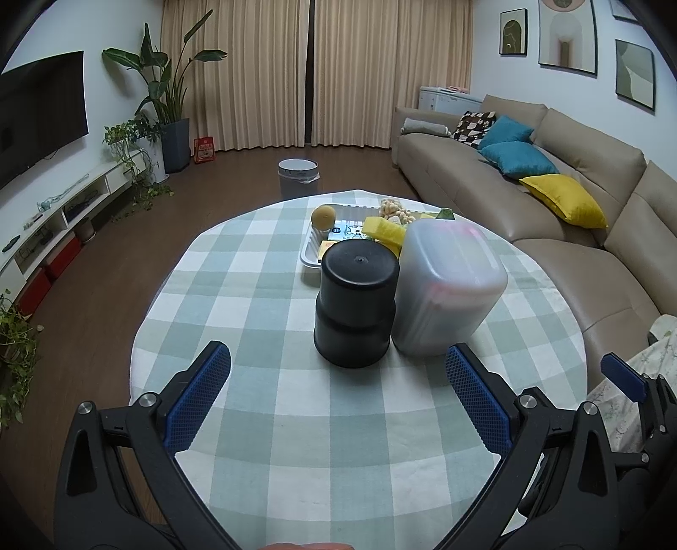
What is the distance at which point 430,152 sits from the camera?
136.6cm

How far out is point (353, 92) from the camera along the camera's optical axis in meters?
2.263

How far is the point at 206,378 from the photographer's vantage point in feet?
0.262

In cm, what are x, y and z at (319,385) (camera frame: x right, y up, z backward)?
(-1.7, -11.5, -24.2)

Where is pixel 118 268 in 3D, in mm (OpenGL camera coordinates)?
(-1174, 10, -1042)

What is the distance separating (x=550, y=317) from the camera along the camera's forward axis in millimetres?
302

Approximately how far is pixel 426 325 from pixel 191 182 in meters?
2.264

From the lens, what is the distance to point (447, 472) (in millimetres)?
166

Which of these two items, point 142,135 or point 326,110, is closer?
point 142,135

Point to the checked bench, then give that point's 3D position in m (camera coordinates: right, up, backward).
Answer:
(262,427), at (-0.068, -0.146, -0.202)

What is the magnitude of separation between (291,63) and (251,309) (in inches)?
108.73

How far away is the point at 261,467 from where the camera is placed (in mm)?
171

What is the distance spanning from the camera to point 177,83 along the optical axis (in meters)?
1.753

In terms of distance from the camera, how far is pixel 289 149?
8.364ft

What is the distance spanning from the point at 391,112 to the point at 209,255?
8.927 ft

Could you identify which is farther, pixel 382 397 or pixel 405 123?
pixel 405 123

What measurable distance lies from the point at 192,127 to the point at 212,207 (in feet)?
5.595
